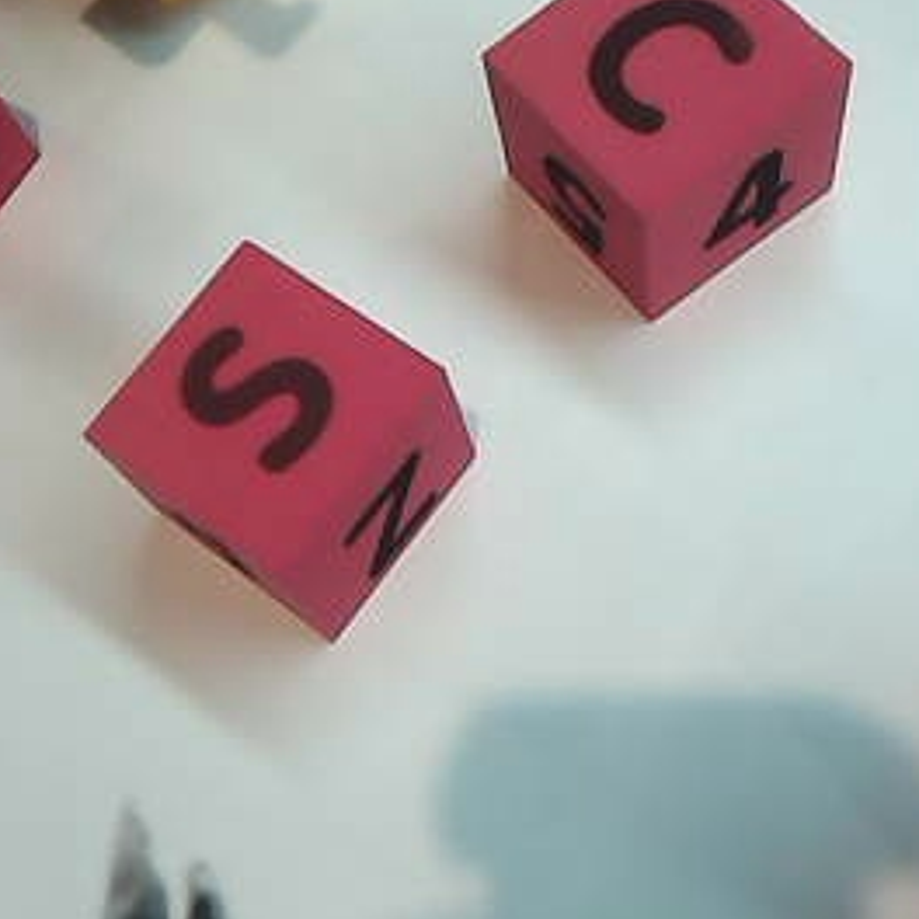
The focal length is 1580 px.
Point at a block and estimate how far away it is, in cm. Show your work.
Position in the image: (666, 102)
Edge pixels: (545, 206), (796, 13)
Size in the image = √((796 - 545)² + (206 - 13)²) = 317 px
Physical size ≈ 6.7 cm
Distance = focal length · physical size / size in the image = 1580 · 6.7 / 317 = 33.4 cm
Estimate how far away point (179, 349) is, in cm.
30.7
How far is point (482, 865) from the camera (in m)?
0.30
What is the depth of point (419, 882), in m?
0.30
